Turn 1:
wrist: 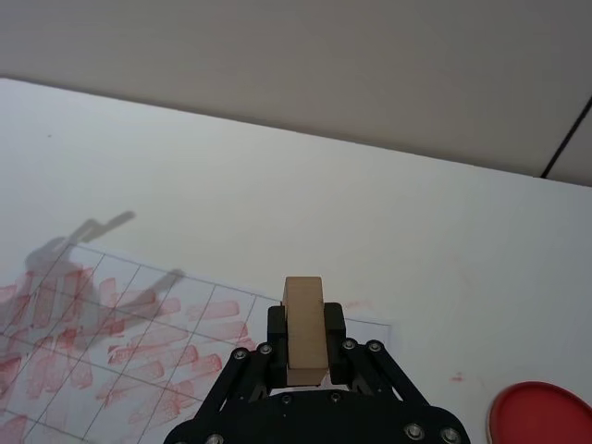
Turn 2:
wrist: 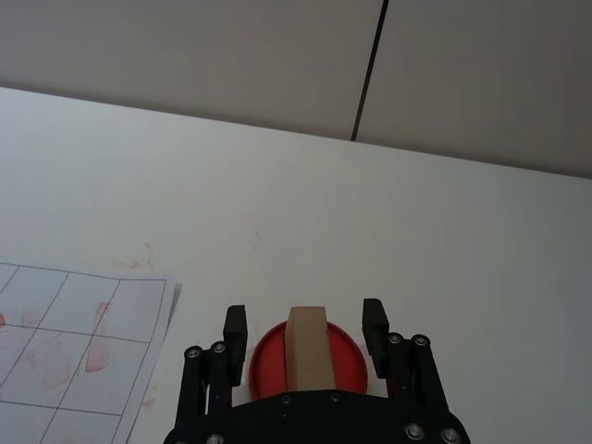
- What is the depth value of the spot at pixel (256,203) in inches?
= 11.4
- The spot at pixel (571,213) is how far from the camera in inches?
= 12.2
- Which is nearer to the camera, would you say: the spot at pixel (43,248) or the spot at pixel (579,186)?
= spot at pixel (43,248)
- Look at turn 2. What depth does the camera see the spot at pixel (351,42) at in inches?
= 11.5
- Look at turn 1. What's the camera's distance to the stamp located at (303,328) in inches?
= 6.4
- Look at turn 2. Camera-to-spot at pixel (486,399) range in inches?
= 8.0
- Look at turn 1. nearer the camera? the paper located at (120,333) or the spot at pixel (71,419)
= spot at pixel (71,419)
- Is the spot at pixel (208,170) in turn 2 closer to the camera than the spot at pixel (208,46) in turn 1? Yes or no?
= Yes
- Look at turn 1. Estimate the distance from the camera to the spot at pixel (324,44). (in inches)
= 12.5
